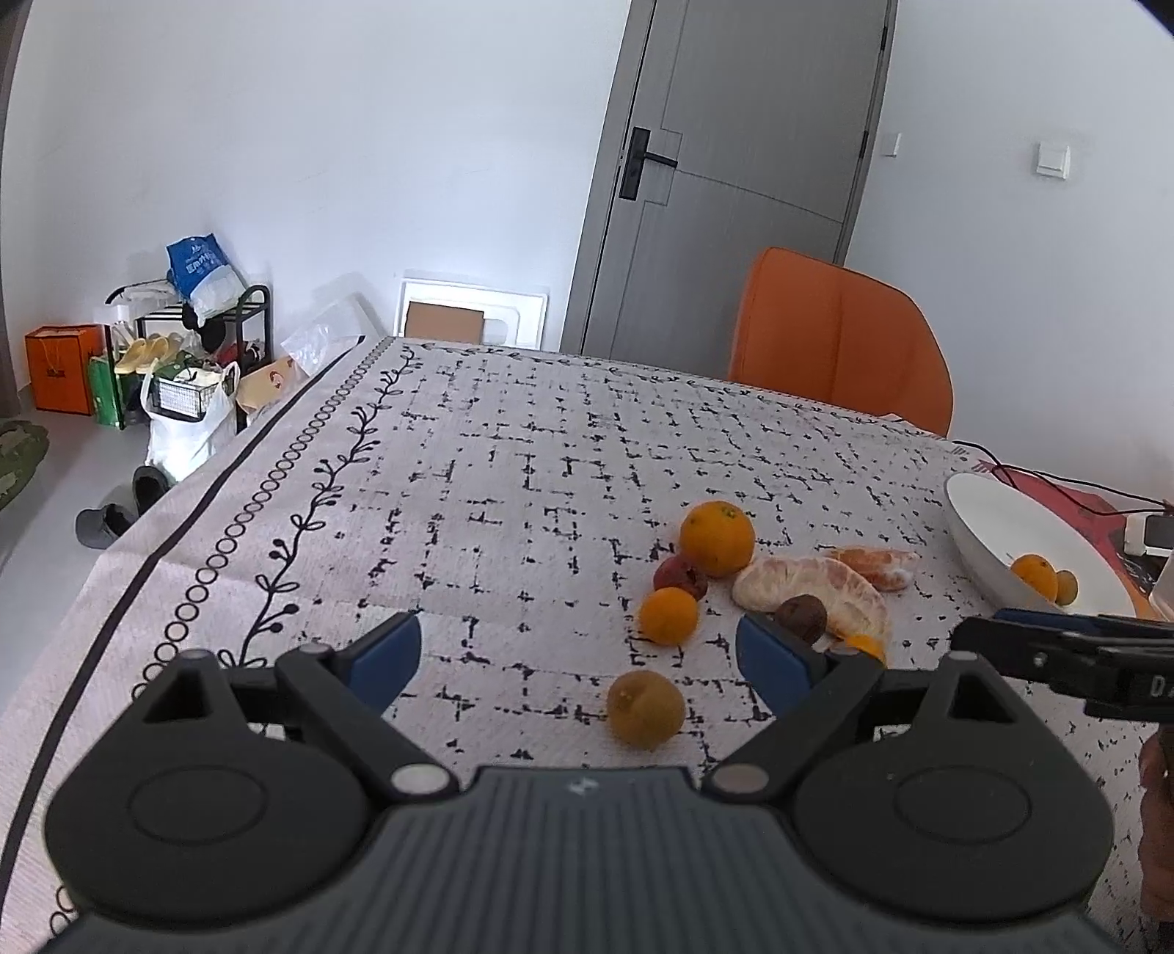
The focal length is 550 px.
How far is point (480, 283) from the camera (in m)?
1.58
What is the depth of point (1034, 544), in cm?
35.0
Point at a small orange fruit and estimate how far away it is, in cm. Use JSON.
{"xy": [715, 531], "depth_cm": 25.3}
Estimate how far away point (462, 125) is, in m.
1.31
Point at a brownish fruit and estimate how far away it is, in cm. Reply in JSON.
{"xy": [679, 574], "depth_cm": 23.4}
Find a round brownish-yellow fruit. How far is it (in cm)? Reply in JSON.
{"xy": [646, 707], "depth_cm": 17.2}
